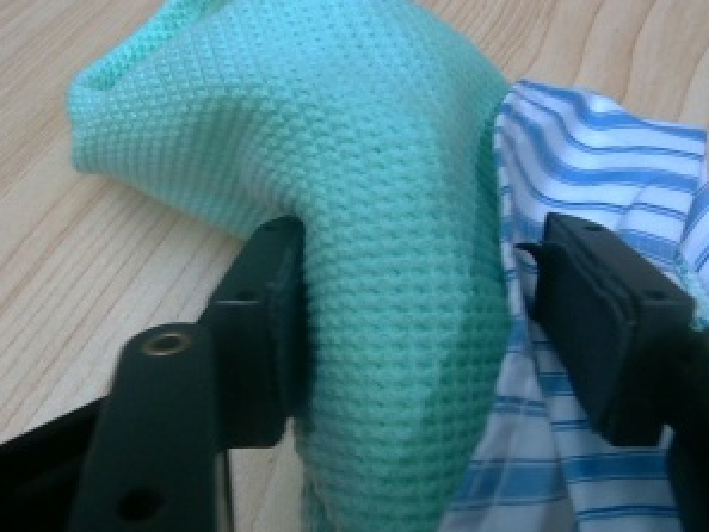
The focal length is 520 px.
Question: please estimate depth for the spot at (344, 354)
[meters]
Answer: 0.086 m

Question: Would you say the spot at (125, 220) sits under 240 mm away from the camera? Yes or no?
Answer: yes

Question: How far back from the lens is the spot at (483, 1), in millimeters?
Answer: 160 mm

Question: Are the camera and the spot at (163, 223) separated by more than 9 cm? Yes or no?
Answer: yes

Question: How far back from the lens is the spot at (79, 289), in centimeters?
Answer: 14.0 cm

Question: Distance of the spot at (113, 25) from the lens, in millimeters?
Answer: 171 mm

